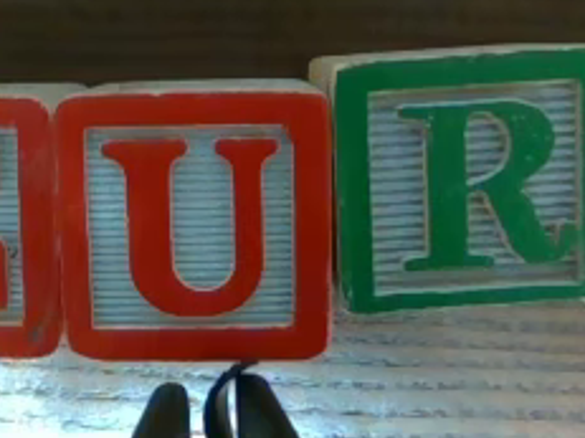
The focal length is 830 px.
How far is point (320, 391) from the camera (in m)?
0.123
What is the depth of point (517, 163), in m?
0.087
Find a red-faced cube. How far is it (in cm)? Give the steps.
Pixel: (191, 158)
Edges: (193, 84), (193, 358)
Size in the image = 358 - 84 = 274 px
Actual size ≈ 3.0 cm
Depth = focal length × actual size / size in the image = 830 × 3.0 / 274 = 9.1 cm
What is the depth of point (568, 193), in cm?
8.8
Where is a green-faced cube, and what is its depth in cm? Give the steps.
Pixel: (472, 125)
Edges: (462, 51), (480, 303)
Size in the image = √((480 - 462)² + (303 - 51)²) = 253 px
Actual size ≈ 2.7 cm
Depth = focal length × actual size / size in the image = 830 × 2.7 / 253 = 8.9 cm
